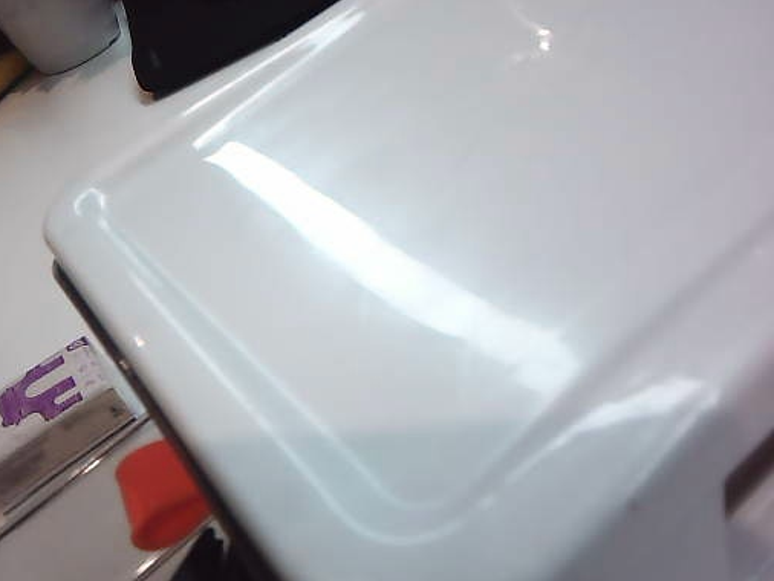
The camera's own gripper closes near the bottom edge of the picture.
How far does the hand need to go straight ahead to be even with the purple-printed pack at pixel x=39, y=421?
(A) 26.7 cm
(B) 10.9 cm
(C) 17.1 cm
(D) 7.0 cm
C
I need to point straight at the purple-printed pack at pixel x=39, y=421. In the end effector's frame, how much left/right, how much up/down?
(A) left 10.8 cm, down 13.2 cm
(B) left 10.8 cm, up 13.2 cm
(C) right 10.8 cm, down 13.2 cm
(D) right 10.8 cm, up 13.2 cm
A
